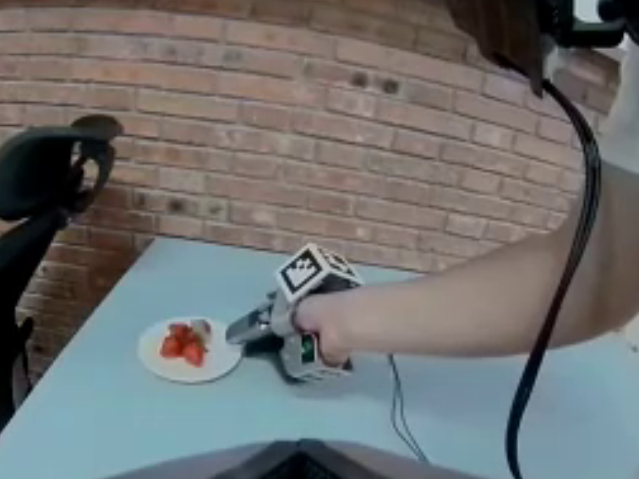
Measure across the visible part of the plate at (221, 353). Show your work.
True span ~ 15.5 cm
Edges: (138, 348), (242, 348)
Span in the image = 242 - 138 = 104 px
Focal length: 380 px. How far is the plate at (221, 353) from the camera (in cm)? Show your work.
Depth = focal length * true span / span in the image = 380 * 15.5 / 104 = 56.6 cm
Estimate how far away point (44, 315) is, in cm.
100.3
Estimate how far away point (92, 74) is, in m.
0.772
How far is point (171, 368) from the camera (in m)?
0.512
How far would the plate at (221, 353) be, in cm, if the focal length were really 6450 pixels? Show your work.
Depth = focal length * true span / span in the image = 6450 * 15.5 / 104 = 961.3 cm
